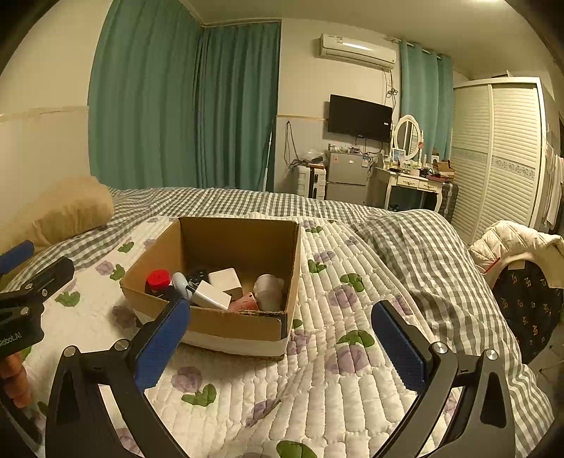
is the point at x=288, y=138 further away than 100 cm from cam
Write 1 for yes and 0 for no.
1
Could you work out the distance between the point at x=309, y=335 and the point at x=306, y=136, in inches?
Approx. 90.1 in
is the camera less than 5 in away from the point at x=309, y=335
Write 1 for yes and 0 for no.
0
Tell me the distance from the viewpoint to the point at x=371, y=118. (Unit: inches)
Approx. 79.1 in
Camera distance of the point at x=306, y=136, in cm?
Approx. 219.5 cm
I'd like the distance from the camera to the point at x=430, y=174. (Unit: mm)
Approx. 1895 mm
